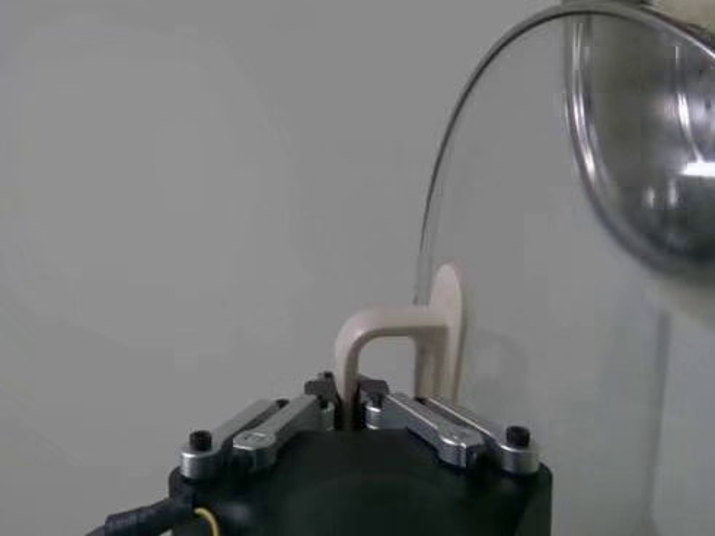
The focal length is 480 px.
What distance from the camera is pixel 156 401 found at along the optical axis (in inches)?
25.38

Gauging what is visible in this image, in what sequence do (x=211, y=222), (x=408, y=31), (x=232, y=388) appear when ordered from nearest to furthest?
(x=408, y=31) → (x=211, y=222) → (x=232, y=388)

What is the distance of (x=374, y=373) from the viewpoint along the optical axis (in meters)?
0.63

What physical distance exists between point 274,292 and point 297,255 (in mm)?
57

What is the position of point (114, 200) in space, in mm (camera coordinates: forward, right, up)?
(592, -314, 87)

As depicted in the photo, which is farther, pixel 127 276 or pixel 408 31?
pixel 127 276

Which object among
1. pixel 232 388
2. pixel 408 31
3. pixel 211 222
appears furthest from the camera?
pixel 232 388

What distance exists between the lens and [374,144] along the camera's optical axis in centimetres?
57.1

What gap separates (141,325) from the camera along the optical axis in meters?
0.62

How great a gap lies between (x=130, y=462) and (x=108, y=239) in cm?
32.6

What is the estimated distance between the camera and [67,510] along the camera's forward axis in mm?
685

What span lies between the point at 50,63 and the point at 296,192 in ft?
1.13

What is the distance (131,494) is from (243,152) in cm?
52.3

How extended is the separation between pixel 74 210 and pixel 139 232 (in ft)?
0.30

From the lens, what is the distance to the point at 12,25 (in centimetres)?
55.2

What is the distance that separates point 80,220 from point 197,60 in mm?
256

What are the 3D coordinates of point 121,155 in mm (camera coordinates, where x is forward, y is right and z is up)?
(581, -299, 142)

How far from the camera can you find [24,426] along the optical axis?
0.66 meters

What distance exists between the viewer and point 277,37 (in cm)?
54.8

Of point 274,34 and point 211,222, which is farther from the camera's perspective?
point 211,222

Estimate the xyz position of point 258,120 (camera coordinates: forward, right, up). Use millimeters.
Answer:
(567, -120, 177)

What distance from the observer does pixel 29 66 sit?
56.1 centimetres
